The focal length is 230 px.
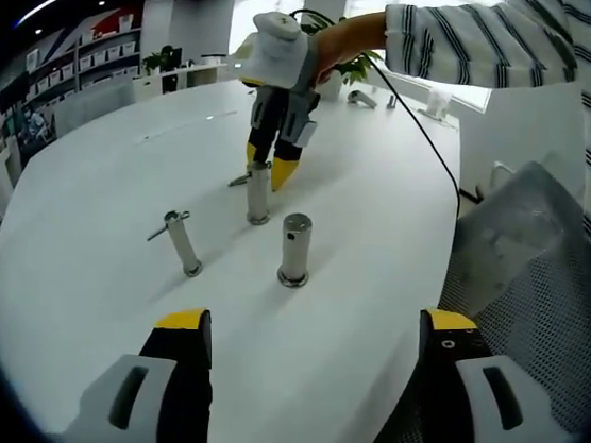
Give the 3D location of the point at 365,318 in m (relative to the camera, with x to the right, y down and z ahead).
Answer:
(0.057, 0.081, 0.169)

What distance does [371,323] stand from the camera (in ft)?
0.543

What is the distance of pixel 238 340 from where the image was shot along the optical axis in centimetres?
14.8

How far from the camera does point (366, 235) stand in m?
0.243

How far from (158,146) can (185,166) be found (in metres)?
0.131

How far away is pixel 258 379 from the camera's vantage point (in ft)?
0.417

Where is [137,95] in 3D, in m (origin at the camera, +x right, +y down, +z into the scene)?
(-1.878, -1.436, 1.831)

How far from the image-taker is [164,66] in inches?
85.14

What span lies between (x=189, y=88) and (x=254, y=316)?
44.61 inches

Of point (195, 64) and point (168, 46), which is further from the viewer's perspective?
point (195, 64)

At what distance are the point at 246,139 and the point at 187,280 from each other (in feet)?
1.017

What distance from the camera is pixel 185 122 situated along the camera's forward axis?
0.476 meters

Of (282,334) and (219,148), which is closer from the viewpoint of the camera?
(282,334)

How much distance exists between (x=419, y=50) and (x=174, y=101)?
820mm

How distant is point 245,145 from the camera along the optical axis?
389 millimetres

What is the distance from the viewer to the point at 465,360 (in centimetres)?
5.4

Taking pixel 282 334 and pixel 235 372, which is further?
pixel 282 334
